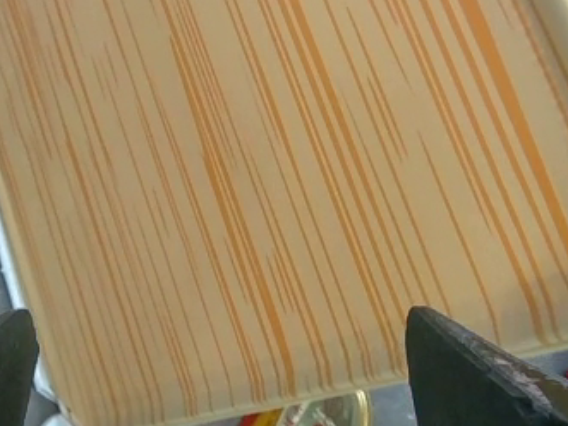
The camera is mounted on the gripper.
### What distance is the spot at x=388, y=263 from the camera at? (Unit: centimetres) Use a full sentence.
Looking through the camera, the spot at x=388, y=263 is about 20.7cm away.

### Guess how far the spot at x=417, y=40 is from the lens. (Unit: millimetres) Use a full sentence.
Looking through the camera, the spot at x=417, y=40 is about 191mm away.

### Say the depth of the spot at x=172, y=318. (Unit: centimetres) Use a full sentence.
The camera is separated from the spot at x=172, y=318 by 27.7cm.

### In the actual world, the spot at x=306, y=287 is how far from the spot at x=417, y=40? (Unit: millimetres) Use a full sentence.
Measured in 3D, the distance from the spot at x=306, y=287 to the spot at x=417, y=40 is 88mm.

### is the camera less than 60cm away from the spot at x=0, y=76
Yes

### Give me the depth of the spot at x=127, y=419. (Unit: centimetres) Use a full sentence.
The spot at x=127, y=419 appears at a camera distance of 30.7cm.

